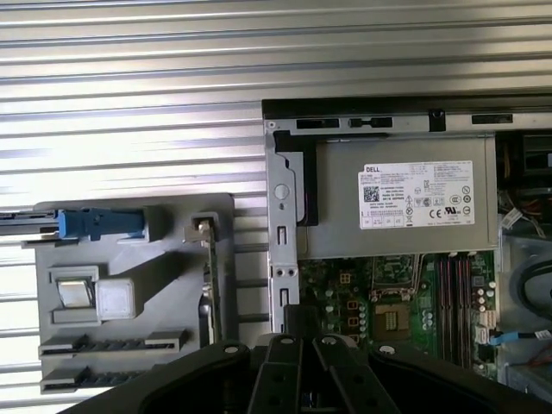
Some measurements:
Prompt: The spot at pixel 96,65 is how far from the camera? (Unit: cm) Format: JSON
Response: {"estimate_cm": 37}

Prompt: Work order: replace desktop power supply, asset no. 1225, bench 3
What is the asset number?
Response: Asset no. 1225

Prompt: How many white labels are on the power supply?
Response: There is one white label on the power supply.

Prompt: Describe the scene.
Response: An open computer chassis with a metal power supply and a green circuit board sits on a ridged metal surface. To its left is a grey plate holding several parts, including a blue piece and a pale square block. Black gripper parts reach in from the bottom edge.

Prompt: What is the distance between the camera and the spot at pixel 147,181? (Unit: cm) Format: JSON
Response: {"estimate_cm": 38}

